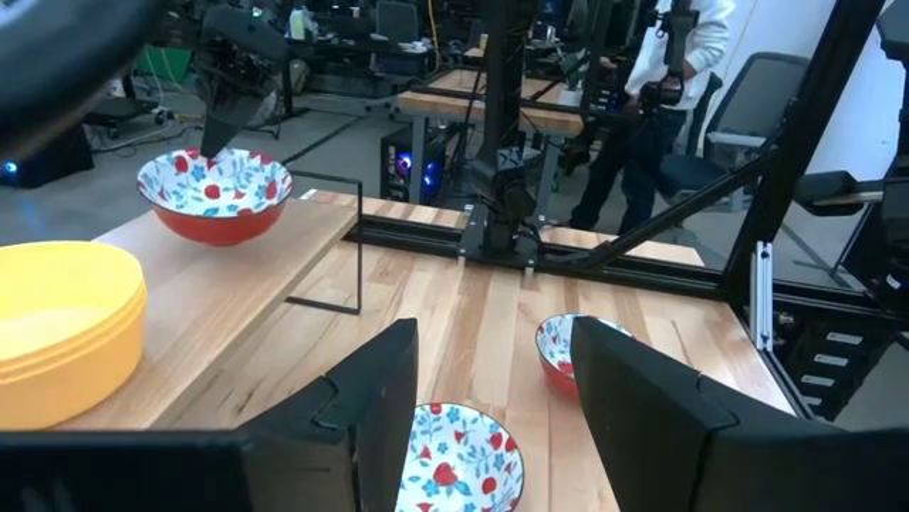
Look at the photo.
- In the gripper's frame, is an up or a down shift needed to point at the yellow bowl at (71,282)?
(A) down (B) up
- (A)
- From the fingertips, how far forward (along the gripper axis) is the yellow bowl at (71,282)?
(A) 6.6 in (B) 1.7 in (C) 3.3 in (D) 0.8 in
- (A)
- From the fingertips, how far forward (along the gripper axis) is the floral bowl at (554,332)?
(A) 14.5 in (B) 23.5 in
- (A)
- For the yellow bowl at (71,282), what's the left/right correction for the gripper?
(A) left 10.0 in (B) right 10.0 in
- (A)
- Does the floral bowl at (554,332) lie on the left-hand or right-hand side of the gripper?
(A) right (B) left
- (A)
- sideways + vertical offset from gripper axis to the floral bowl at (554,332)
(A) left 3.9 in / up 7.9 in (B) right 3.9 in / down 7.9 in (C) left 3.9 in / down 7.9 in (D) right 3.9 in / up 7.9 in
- (B)
